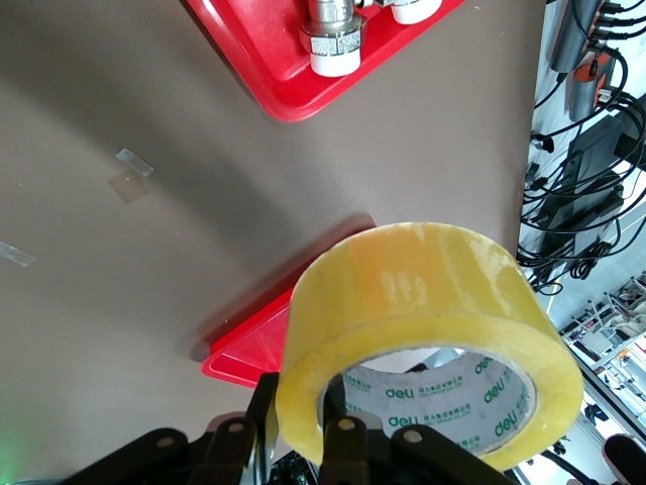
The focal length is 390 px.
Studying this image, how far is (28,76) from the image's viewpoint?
252 mm

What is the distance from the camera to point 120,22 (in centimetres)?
25.5

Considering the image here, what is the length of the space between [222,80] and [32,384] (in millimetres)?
424

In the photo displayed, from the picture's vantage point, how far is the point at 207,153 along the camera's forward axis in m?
0.352

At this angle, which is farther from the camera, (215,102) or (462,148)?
(462,148)

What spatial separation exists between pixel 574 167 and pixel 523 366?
2.377ft

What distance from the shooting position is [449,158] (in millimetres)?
523

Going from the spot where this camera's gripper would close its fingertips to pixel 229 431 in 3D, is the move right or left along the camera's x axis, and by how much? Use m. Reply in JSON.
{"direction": "left", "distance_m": 0.018}

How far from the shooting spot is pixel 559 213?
78.7 cm

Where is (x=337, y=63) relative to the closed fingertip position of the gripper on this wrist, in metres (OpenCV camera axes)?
(0.019, -0.207, 0.144)

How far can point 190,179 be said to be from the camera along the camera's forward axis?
363 millimetres

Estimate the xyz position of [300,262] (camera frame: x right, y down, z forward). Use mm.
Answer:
(-35, 21, 538)

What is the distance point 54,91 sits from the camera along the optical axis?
0.867ft

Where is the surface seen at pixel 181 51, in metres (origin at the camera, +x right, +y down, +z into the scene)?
(-0.106, -0.143, 0.283)

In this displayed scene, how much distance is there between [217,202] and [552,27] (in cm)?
43.5

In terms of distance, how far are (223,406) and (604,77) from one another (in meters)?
0.835

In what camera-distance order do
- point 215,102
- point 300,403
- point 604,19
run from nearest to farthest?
1. point 300,403
2. point 215,102
3. point 604,19

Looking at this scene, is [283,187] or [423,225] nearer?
[423,225]

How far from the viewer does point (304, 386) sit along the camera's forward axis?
0.430ft

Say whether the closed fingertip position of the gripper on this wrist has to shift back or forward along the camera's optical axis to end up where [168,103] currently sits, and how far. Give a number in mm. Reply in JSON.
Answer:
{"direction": "forward", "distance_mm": 141}

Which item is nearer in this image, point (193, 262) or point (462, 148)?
point (193, 262)

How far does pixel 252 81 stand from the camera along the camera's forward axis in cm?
30.1

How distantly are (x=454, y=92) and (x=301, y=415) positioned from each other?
1.357 feet

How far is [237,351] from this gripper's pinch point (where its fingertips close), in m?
0.467

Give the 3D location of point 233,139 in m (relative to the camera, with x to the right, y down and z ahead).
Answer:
(-0.084, -0.097, 0.356)

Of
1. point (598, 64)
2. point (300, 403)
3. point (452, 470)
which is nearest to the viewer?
point (452, 470)

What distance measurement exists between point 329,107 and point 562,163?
0.513 metres
